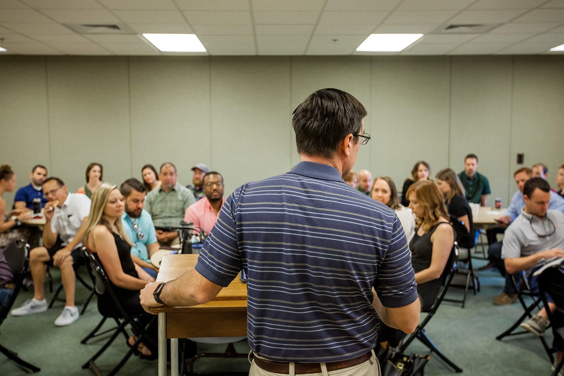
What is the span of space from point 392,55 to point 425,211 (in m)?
4.82

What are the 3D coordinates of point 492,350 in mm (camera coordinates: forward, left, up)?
(3424, -1657, -1282)

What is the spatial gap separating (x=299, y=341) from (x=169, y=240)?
387 cm

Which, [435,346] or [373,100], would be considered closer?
[435,346]

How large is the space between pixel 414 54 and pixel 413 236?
474cm

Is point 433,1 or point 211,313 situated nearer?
point 211,313

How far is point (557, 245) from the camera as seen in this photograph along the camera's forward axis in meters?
3.52

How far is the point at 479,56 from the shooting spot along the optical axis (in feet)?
24.8

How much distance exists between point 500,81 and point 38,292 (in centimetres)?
758

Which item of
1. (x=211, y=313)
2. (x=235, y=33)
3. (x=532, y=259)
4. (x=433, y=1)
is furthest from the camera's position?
(x=235, y=33)

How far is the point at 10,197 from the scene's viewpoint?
7.55 metres

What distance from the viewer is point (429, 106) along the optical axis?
25.2 ft

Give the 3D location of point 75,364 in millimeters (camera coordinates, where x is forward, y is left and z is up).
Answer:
(3239, 1523, -1300)

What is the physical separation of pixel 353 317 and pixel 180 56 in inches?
275

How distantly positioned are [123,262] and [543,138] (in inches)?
296

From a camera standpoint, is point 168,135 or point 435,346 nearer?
point 435,346

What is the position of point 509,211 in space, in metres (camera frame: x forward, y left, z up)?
(5.56, -2.90, -0.30)

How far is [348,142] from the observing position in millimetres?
1197

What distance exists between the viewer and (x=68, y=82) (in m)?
7.48

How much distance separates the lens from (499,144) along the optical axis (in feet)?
25.4

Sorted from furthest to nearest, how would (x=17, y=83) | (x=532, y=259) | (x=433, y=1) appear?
(x=17, y=83) > (x=433, y=1) > (x=532, y=259)

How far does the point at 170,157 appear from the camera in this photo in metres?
7.65

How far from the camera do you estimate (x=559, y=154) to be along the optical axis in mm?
7739
